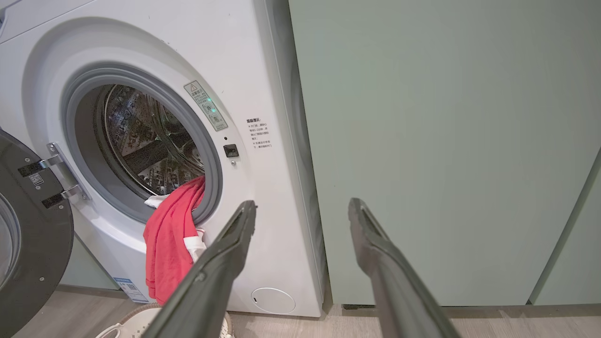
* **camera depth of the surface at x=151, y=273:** 49 centimeters
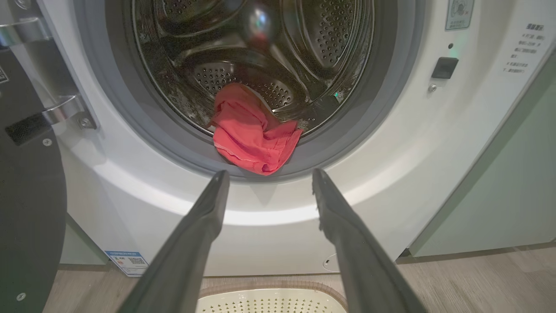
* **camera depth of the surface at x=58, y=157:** 21 centimeters
